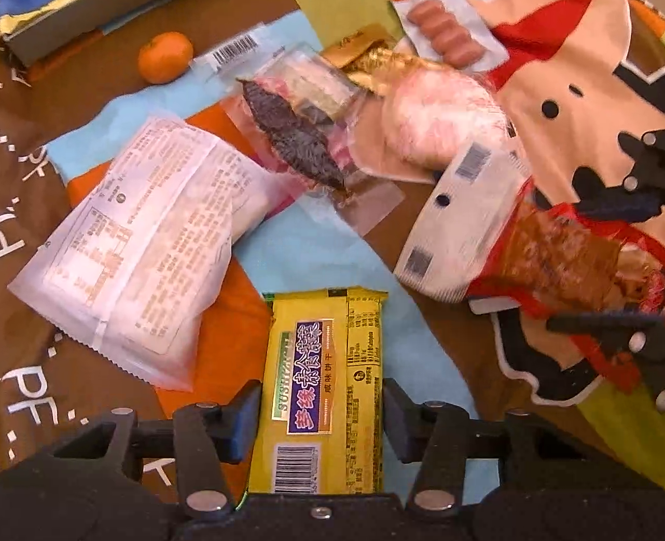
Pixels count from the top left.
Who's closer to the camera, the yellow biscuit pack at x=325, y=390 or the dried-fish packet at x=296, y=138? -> yellow biscuit pack
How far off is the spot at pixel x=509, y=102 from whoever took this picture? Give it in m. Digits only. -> 0.246
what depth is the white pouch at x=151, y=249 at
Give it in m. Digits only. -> 0.160
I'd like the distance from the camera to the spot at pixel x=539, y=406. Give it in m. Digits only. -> 0.169
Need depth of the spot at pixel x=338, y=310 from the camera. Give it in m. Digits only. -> 0.149
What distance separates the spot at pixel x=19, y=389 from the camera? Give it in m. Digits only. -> 0.127
